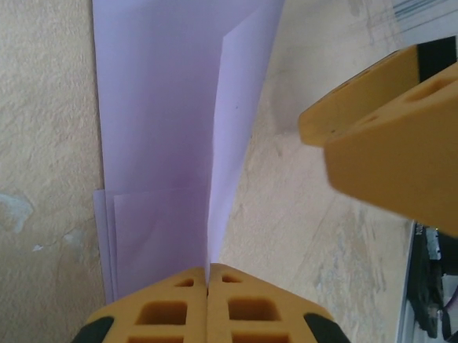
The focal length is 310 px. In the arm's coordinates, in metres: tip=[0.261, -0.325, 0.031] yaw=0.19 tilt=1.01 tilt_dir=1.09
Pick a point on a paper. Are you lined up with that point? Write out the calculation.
Paper: at (183, 47)
Where the gripper would land if lowered vertically: (174, 275)
Gap right in the picture ≈ -0.001 m
Gap up in the picture ≈ 0.088 m
Picture right, in the arm's axes = (cos(yaw), sin(yaw)) = (cos(0.19), sin(0.19)) = (0.982, 0.189)
Picture up, in the arm's axes = (-sin(yaw), cos(yaw)) = (-0.189, 0.982)
Move = gap right × picture right + gap up × picture up = -0.001 × (0.982, 0.189) + 0.088 × (-0.189, 0.982) = (-0.018, 0.086) m
Goal = tip + move = (0.261, -0.325) + (-0.018, 0.086) = (0.243, -0.239) m
Distance to move = √((-0.018)² + 0.086²) = 0.088 m
Lined up (within 0.02 m)? 0.088 ≥ 0.02, so no
